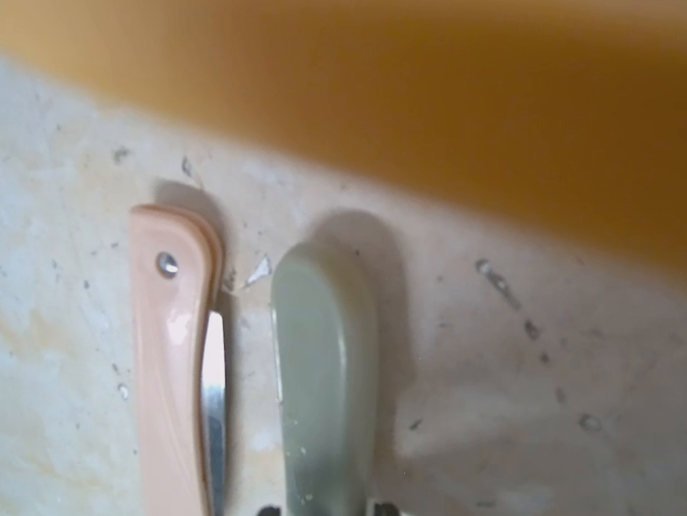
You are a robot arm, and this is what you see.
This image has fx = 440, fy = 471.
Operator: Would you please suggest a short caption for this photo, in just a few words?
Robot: Two handled items on a marked surface
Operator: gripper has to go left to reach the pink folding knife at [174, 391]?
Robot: Yes
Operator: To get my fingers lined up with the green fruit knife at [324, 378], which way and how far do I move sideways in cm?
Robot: Left: 0.2 cm
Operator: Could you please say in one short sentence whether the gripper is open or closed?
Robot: I can't tell for certain, as too little of the gripper is clearly visible.
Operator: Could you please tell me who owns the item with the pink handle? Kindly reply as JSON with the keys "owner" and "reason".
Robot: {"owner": null, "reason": "The photo can't show who owns it."}
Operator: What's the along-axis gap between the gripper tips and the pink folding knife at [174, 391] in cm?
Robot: 1.7 cm
